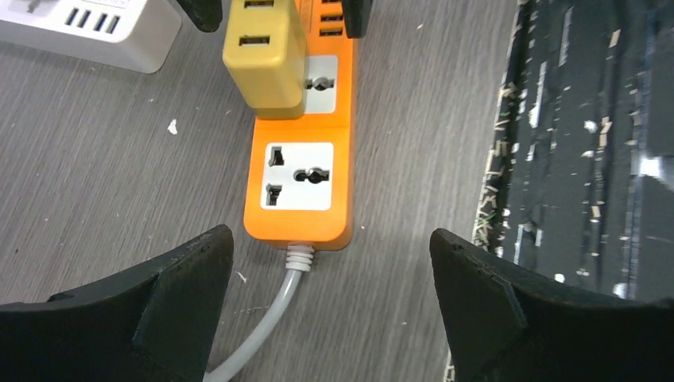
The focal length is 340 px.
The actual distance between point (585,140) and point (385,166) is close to 11 centimeters.
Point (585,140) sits 18 centimeters from the camera.
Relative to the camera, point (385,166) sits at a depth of 19 centimeters.
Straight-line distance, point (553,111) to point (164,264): 20 centimeters.
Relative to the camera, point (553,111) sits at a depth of 19 centimeters.
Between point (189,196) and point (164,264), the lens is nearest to point (164,264).
